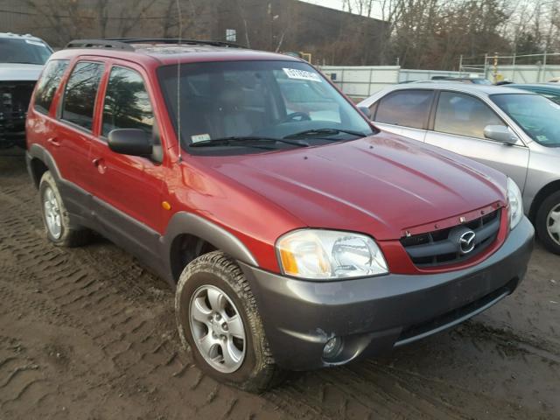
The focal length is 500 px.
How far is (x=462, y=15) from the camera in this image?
40.5 metres

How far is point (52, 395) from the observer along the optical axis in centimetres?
271

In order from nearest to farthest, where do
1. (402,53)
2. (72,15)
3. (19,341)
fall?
1. (19,341)
2. (72,15)
3. (402,53)

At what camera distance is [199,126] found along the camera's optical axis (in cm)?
306

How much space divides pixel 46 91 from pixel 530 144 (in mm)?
4798

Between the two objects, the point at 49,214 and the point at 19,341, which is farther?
the point at 49,214

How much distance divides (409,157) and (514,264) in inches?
35.8

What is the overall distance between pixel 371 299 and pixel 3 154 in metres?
9.55

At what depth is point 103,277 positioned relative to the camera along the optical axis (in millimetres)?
4148

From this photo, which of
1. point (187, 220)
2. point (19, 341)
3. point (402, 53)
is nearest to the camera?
point (187, 220)

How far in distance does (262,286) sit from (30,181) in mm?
6475

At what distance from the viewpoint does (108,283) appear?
405 cm

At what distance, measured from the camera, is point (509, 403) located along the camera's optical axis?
2.66 metres

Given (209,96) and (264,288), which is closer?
(264,288)

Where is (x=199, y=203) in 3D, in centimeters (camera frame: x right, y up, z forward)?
(-43, 4, 267)

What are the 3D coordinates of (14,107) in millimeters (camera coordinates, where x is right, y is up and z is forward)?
(-4428, 1714, 8297)

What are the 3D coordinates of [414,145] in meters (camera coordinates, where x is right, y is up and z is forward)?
(0.98, 0.47, 3.64)

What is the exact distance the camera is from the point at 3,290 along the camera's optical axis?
12.9 ft

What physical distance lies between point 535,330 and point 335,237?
80.0 inches

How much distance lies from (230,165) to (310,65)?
1.77 metres

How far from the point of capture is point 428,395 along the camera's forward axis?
271 cm

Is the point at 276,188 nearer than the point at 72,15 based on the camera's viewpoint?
Yes

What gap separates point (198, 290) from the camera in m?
2.75
